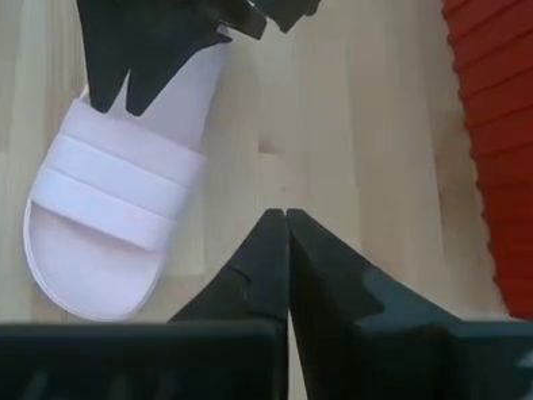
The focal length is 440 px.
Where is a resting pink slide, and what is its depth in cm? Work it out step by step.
Location: (119, 172)
Edge pixels: (54, 139), (188, 195)
Size in the image = sqrt((188 - 54)**2 + (195 - 139)**2) = 145 px
Real size ~ 9.4 cm
Depth = focal length * real size / size in the image = 440 * 9.4 / 145 = 28.5 cm
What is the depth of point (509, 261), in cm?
42.6
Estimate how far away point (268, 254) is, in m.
0.076
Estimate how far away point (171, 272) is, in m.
0.332
